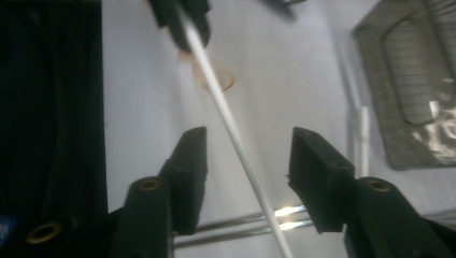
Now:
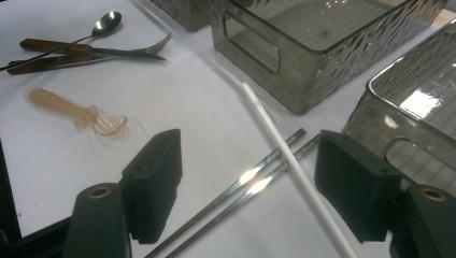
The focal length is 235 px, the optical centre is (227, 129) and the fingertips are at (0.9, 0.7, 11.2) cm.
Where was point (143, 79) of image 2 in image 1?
[262, 30]
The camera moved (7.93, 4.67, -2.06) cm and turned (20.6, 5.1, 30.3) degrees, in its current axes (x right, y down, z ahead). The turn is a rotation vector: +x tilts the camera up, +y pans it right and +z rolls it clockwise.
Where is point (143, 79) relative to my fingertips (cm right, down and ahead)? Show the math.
In image 1: (262, 30)
Lens distortion: small
With the camera's turn undone = (262, 30) rotated by (-20.6, -5.1, -30.3) degrees = (210, 118)
Disparity in x = 210 - 143 = 67 px
Pixels from centre = 210 - 227 = -17 px
Depth = (focal length * move right - pixels from centre * move ahead) / disparity = (235 * 7.93 - (-17) * (-2.06)) / 67 = (1863.55 - 35.02) / 67 = 1828.53 / 67 = 27.3 cm
Right of the camera = (x - centre x) * depth / focal length = (143 - 227) * 27.3 / 235 = -9.8 cm
Down from the camera = (y - centre y) * depth / focal length = (79 - 129) * 27.3 / 235 = -5.8 cm
Offset = (right, down, depth) - fingertips = (-9.8, -5.8, 27.3) - (0.9, 0.7, 11.2) = (-10.7, -6.5, 16.1) cm
Is that point where the fingertips would close? no
